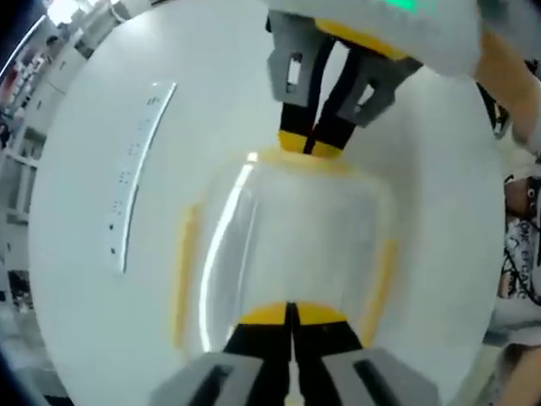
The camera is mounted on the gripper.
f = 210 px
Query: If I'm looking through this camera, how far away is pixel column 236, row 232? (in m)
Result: around 0.203m
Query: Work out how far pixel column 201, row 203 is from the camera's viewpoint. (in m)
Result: around 0.213m
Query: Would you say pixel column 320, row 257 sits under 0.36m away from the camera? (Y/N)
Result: Y
